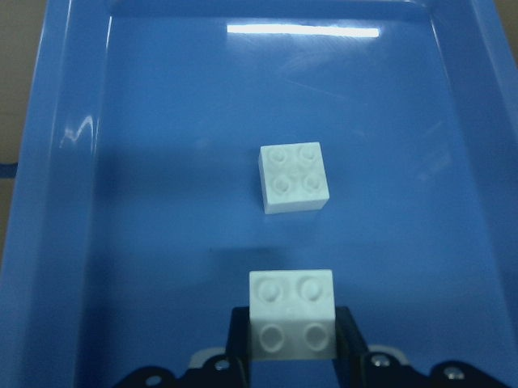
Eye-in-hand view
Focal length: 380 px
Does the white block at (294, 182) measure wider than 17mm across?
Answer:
Yes.
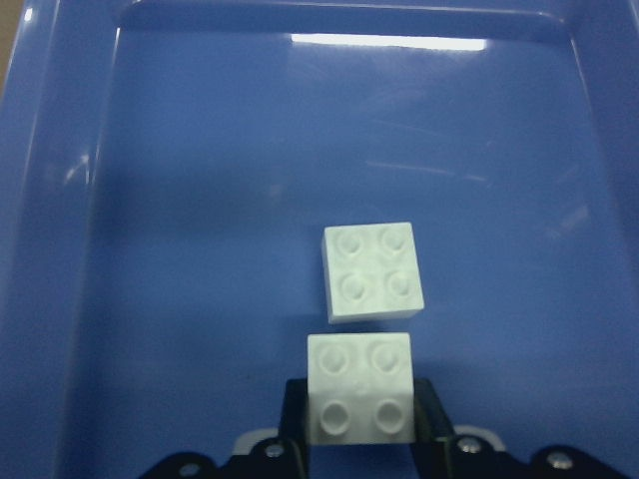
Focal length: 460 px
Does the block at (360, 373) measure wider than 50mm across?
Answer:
No.
